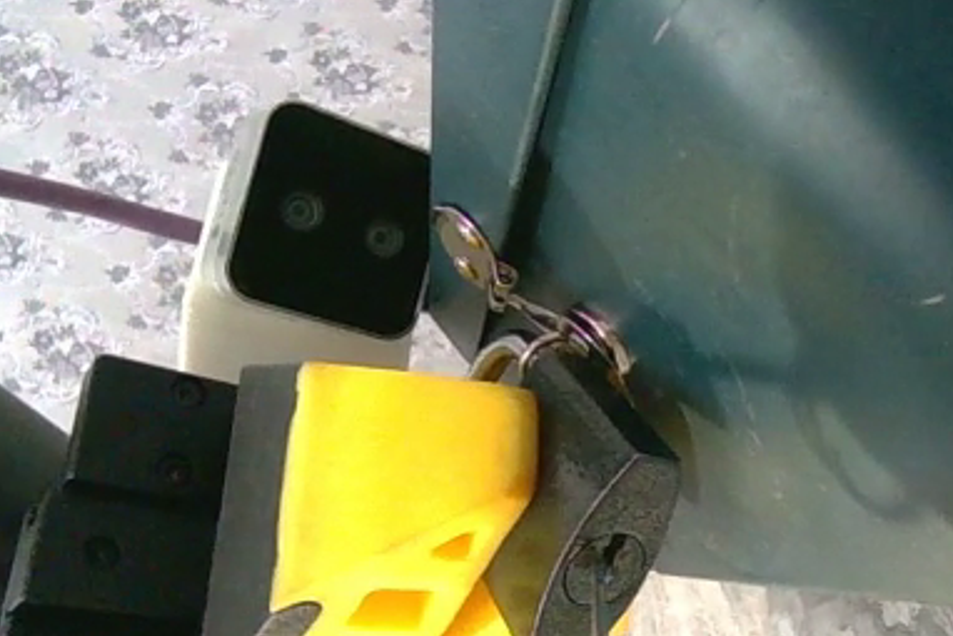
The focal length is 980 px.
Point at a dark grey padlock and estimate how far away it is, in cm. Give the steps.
Position in the image: (597, 515)
Edge pixels: (530, 504), (668, 528)
Size in the image = √((668 − 530)² + (528 − 504)²) = 140 px
Actual size ≈ 1.7 cm
Distance = focal length × actual size ÷ size in the image = 980 × 1.7 ÷ 140 = 11.9 cm
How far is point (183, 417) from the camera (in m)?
0.176
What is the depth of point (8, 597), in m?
0.167
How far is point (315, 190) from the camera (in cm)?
19.6
